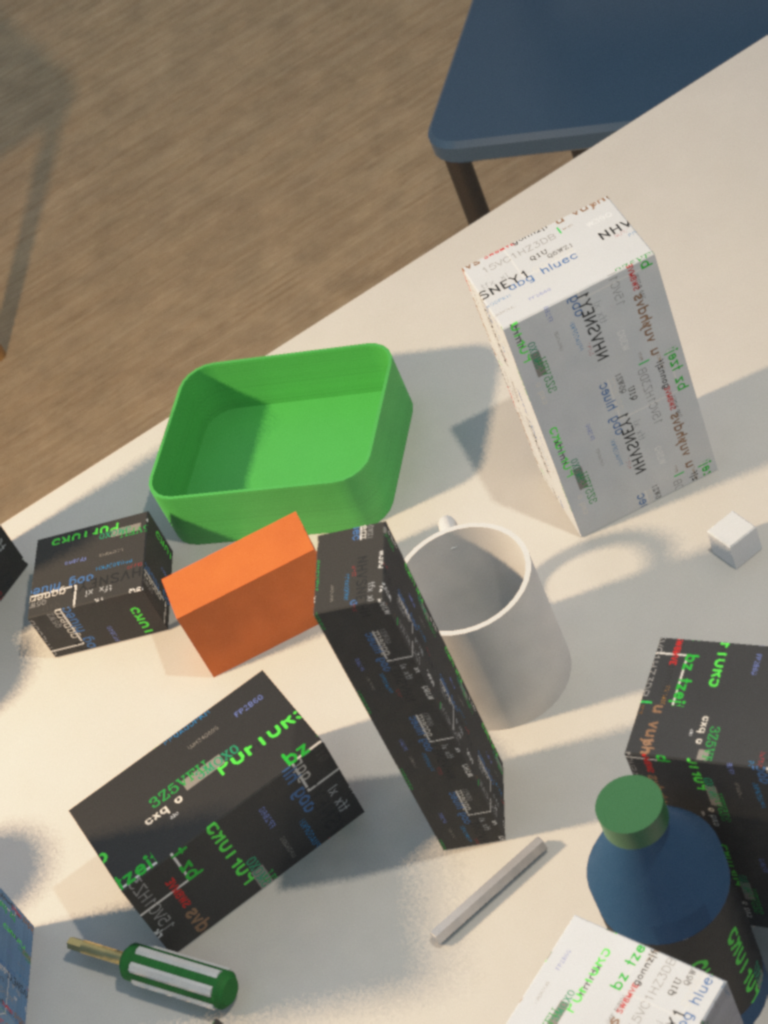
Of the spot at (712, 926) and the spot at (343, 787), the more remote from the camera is the spot at (343, 787).
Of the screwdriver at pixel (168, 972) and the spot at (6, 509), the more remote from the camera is the spot at (6, 509).
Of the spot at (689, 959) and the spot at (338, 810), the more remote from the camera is the spot at (338, 810).
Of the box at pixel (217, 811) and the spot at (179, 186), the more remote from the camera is the spot at (179, 186).
